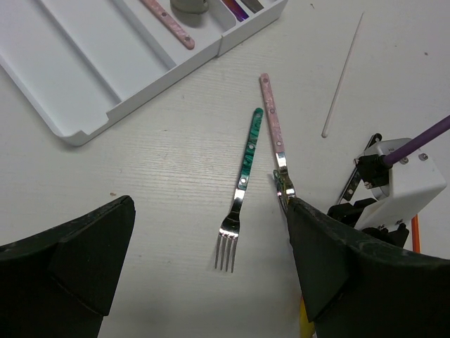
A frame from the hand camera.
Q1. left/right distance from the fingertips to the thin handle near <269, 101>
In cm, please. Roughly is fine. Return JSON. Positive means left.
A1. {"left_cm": -7}

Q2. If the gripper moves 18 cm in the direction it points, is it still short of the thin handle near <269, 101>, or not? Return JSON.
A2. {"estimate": true}

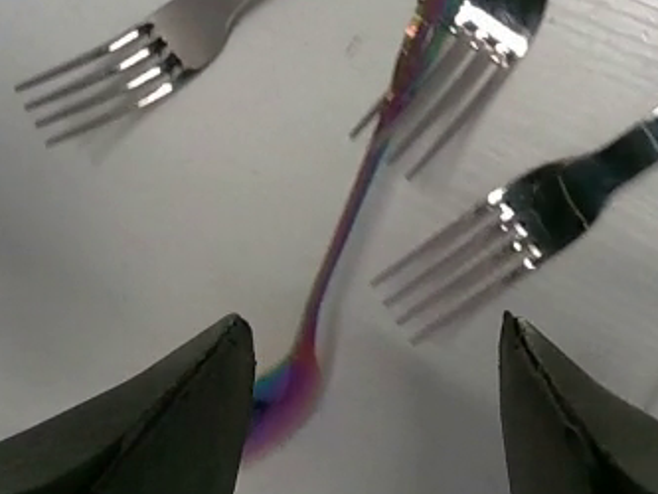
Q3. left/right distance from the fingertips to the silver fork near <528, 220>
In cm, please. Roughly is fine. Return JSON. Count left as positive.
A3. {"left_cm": -4}

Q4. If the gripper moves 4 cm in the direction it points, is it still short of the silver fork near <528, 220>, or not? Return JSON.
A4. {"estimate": true}

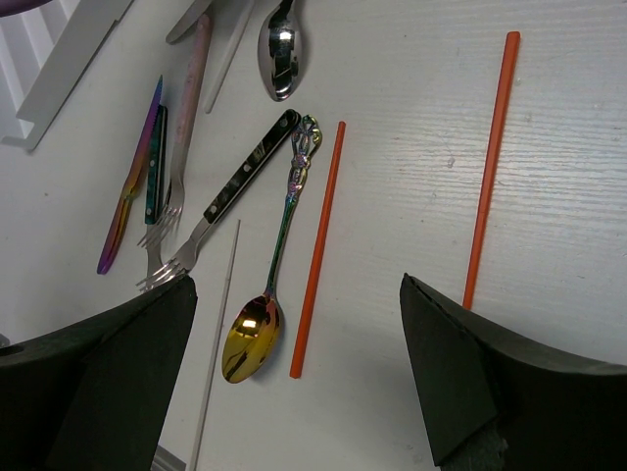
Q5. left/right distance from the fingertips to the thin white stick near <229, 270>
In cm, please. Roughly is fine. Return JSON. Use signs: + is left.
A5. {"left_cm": 6}

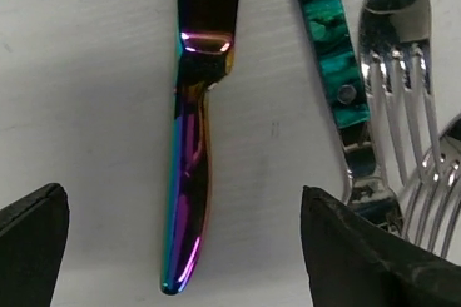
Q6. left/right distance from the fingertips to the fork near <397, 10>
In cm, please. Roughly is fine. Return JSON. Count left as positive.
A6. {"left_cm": -7}

